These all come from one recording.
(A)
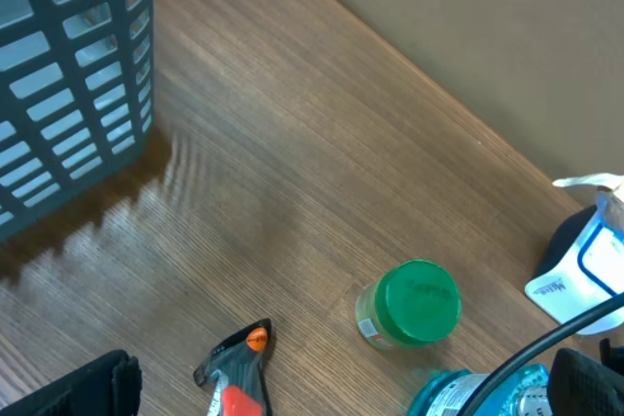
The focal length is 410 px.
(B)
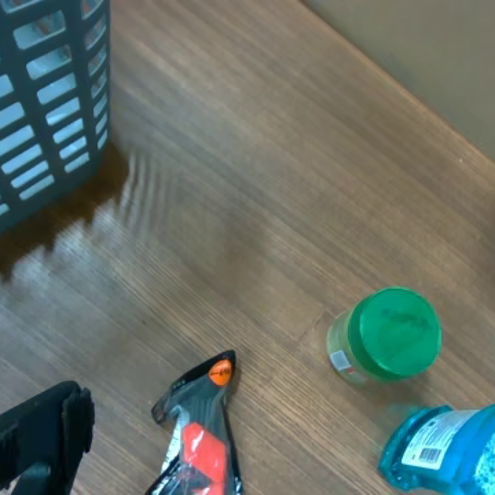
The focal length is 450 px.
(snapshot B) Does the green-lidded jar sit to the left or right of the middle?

right

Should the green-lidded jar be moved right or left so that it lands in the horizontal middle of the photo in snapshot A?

left

